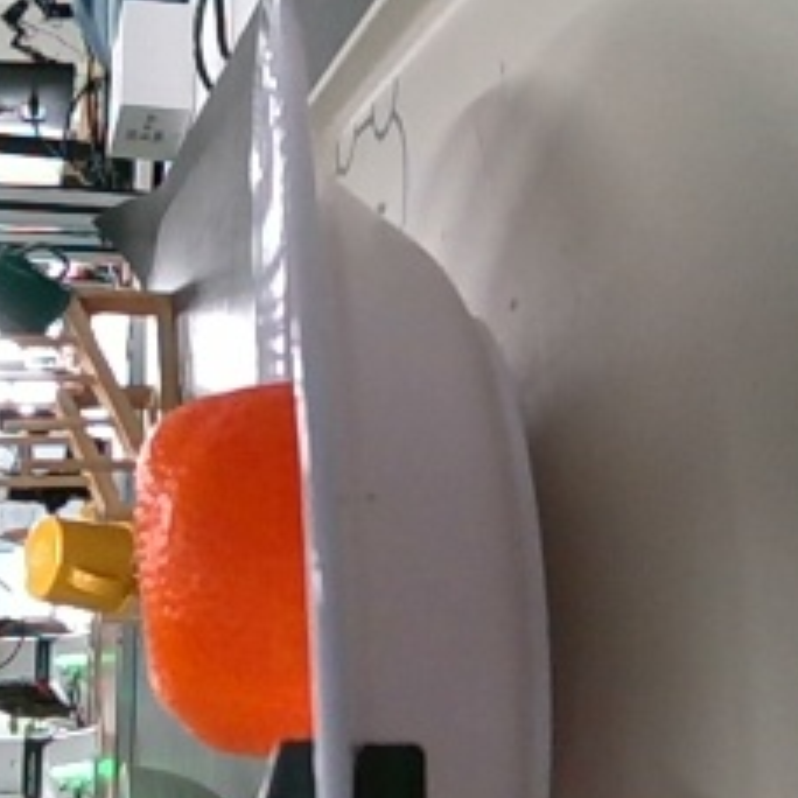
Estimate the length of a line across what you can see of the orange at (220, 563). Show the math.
Real span: about 5.7 cm
Opposite edges: (211, 396), (230, 749)
Span in pixels = sqrt((230 - 211)^2 + (749 - 396)^2) = 354 px
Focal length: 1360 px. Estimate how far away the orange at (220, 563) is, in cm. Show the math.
Distance = focal length * real span / span in pixels = 1360 * 5.7 / 354 = 21.9 cm
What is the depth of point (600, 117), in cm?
20.9
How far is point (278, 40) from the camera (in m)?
0.208
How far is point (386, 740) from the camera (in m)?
0.159
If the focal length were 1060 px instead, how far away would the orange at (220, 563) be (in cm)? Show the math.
Distance = focal length * real span / span in pixels = 1060 * 5.7 / 354 = 17.1 cm
